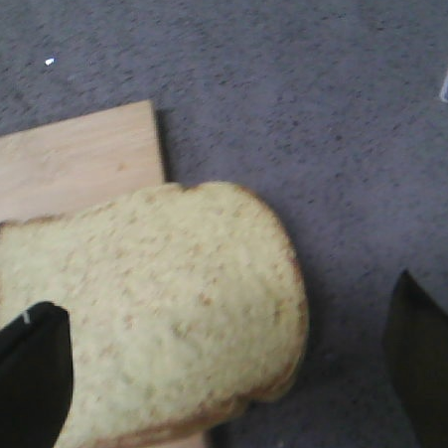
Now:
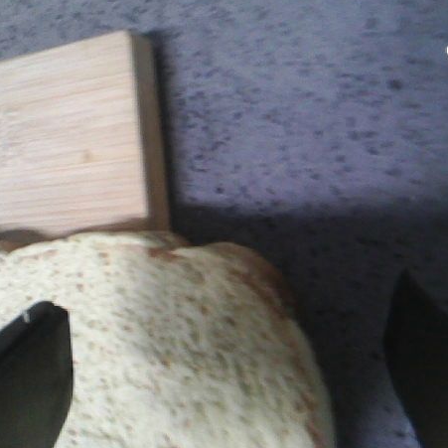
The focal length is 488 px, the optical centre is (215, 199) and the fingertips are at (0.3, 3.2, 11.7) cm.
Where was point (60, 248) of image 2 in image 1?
[117, 201]
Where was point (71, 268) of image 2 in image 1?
[125, 212]
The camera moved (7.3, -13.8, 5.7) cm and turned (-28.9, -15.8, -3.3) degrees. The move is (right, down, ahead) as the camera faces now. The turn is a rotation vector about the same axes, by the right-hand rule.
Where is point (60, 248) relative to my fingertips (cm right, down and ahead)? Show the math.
Match in image 1: (117, 201)
Lens distortion: small
Corrected for the turn = (117, 201) rotated by (28.9, 15.8, 3.3) degrees = (260, -69)
Shift in y = -69 - 248 = -317 px
Pixels from centre = -69 - 199 = -268 px
Depth = (focal length * move down - pixels from centre * move ahead) / shift = (488 * (-13.8) - (-268) * 5.7) / (-317) = (-6734.4 - (-1527.6)) / (-317) = -5206.8 / (-317) = 16.4 cm
Right of the camera = (x - centre x) * depth / focal length = (60 - 215) * 16.4 / 488 = -5.2 cm
Down from the camera = (y - centre y) * depth / focal length = (248 - 199) * 16.4 / 488 = 1.6 cm
Offset = (right, down, depth) - fingertips = (-5.2, 1.6, 16.4) - (0.3, 3.2, 11.7) = (-5.5, -1.6, 4.7) cm
Between the fingers? no
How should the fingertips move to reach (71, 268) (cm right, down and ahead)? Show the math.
Match in image 1: (125, 212)
Lens distortion: small
Corrected for the turn = (125, 212) rotated by (28.9, 15.8, 3.3) degrees = (268, -56)
Shift in y = -56 - 268 = -324 px
Pixels from centre = -56 - 199 = -255 px
Depth = (focal length * move down - pixels from centre * move ahead) / shift = (488 * (-13.8) - (-255) * 5.7) / (-324) = (-6734.4 - (-1453.5)) / (-324) = -5280.9 / (-324) = 16.3 cm
Right of the camera = (x - centre x) * depth / focal length = (71 - 215) * 16.3 / 488 = -4.8 cm
Down from the camera = (y - centre y) * depth / focal length = (268 - 199) * 16.3 / 488 = 2.3 cm
Offset = (right, down, depth) - fingertips = (-4.8, 2.3, 16.3) - (0.3, 3.2, 11.7) = (-5.1, -0.9, 4.6) cm
Between the fingers? no
